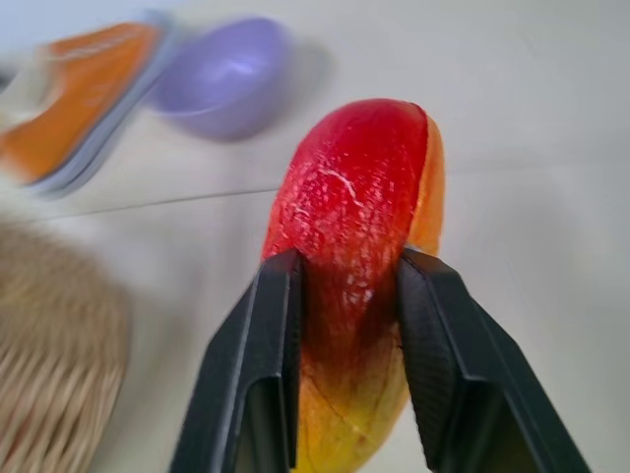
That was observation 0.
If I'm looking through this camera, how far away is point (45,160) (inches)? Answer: 14.2 inches.
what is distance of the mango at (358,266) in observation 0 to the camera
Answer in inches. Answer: 3.3 inches.
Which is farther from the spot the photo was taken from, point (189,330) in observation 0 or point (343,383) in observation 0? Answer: Point (189,330) in observation 0.
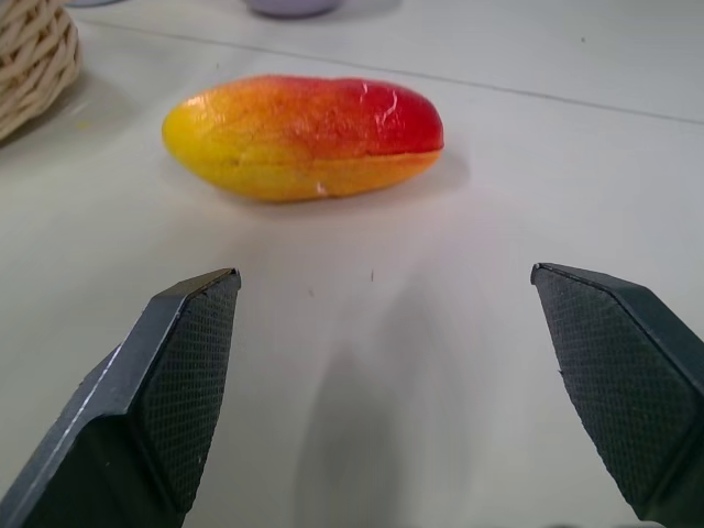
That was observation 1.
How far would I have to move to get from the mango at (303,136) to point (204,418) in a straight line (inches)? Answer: 4.7 inches.
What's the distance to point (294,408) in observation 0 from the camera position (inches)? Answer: 2.5 inches.
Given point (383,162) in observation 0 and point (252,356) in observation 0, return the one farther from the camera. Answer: Point (383,162) in observation 0.
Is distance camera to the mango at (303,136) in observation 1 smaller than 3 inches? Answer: No.
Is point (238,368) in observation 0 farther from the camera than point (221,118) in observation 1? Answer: No.
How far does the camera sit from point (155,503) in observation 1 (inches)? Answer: 2.5 inches.
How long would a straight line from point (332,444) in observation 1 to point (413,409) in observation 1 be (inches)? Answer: 1.0 inches.
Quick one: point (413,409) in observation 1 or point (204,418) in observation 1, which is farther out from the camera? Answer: Point (413,409) in observation 1.
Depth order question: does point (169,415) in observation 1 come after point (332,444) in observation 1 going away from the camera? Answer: No.
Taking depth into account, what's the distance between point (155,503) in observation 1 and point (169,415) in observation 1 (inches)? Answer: 0.5 inches.
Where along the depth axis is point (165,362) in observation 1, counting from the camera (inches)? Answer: 2.5 inches.
